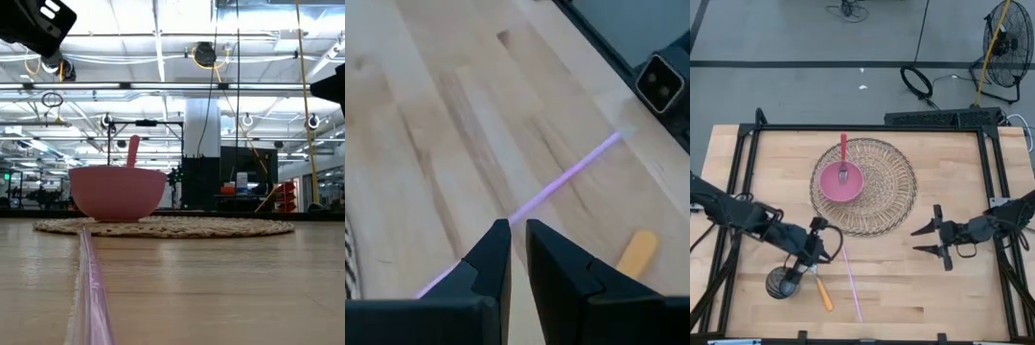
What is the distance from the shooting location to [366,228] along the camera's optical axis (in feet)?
0.851

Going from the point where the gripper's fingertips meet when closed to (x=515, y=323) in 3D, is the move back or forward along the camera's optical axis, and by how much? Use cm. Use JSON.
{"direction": "forward", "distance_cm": 11.9}

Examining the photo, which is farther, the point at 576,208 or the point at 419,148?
the point at 419,148

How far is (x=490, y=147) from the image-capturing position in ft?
0.992

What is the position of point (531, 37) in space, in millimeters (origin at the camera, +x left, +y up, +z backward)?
(-16, 163, -378)

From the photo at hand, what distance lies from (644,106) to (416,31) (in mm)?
284

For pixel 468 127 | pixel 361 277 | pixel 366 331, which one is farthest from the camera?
pixel 468 127

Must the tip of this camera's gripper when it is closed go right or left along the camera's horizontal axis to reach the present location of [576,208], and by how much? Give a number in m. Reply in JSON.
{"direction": "right", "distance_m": 0.051}

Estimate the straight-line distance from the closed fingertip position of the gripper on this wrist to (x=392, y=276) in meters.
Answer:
0.177

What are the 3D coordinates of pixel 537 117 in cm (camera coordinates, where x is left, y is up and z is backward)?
(-2.0, 5.6, -32.0)

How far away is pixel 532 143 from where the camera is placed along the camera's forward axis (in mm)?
305

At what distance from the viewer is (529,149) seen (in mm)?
301

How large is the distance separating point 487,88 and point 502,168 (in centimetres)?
10.1

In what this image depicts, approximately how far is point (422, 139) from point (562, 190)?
145 millimetres

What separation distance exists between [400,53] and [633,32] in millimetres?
295

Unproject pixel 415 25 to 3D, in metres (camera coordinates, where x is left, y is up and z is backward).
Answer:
(0.131, 0.189, -0.388)

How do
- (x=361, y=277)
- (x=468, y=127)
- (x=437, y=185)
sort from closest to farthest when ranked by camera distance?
1. (x=361, y=277)
2. (x=437, y=185)
3. (x=468, y=127)

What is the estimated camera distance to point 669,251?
0.258 meters

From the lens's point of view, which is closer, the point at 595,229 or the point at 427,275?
the point at 427,275

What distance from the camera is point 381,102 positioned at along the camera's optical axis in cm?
32.7

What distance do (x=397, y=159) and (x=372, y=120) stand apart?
60 millimetres

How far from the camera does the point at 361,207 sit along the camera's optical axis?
0.269 m

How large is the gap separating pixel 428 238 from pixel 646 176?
0.200 meters

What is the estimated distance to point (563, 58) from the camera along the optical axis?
0.361 metres

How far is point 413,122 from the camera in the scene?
31.5 centimetres

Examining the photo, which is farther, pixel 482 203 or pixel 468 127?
pixel 468 127

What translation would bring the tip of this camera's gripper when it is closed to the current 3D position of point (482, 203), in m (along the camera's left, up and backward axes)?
(0.030, -0.008, -0.164)
